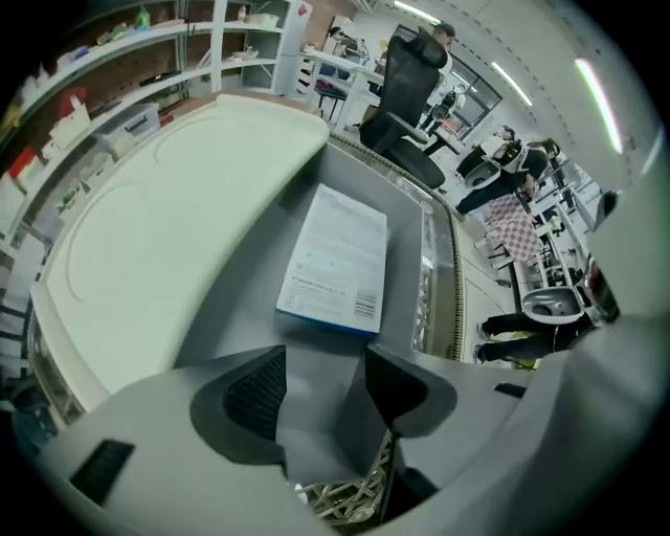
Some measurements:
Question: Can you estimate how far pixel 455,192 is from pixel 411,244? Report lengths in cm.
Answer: 291.1 centimetres

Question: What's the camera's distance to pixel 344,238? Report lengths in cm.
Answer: 13.8 centimetres

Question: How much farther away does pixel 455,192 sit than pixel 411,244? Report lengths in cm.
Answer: 183.5 centimetres

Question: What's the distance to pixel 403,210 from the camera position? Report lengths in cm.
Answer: 16.2 centimetres

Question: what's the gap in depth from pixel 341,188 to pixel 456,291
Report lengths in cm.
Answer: 4.4 centimetres

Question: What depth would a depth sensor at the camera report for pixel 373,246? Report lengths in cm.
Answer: 14.5 centimetres

